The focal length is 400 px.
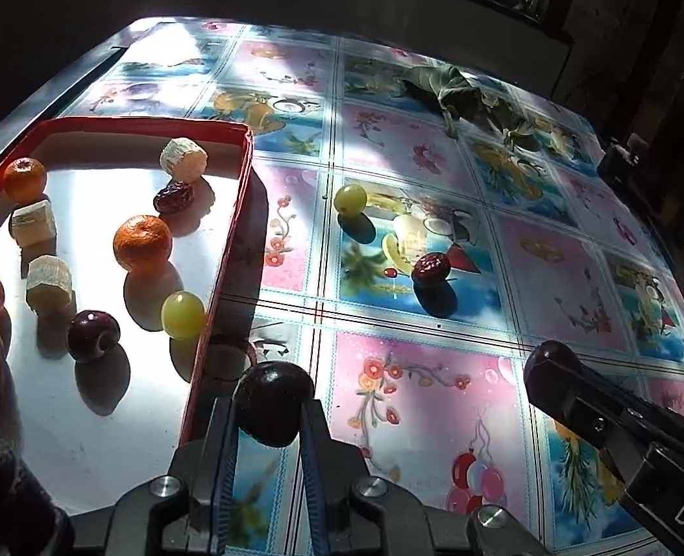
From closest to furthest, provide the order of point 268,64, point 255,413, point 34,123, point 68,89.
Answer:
point 255,413, point 34,123, point 68,89, point 268,64

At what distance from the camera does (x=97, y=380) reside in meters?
0.172

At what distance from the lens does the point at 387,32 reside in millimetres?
1158

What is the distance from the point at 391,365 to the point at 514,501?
0.110m

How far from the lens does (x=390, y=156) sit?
0.364 metres

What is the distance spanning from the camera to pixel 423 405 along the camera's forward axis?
0.698 feet

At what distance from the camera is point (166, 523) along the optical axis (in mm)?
63

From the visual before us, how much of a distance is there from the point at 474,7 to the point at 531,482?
1398mm

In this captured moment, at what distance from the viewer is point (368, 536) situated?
2.64 inches

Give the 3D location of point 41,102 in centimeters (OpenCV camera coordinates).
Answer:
(-32.7, -21.1, 32.8)

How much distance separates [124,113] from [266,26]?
0.315m

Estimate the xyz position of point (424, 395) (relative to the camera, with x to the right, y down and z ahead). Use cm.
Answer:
(4.8, 6.5, 21.7)

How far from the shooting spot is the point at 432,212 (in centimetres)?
32.4

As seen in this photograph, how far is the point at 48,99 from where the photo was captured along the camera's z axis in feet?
1.097

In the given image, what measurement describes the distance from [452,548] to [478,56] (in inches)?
59.27

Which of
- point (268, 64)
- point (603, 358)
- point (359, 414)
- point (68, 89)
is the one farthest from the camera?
point (268, 64)

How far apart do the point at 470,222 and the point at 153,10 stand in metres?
1.293

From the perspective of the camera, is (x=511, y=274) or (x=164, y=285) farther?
(x=511, y=274)

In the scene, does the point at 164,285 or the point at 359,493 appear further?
the point at 164,285

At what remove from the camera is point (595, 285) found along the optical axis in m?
0.328

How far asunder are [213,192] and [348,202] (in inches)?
3.88

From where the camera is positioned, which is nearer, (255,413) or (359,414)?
(255,413)

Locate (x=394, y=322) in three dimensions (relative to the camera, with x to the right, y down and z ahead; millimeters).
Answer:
(33, 27, 245)
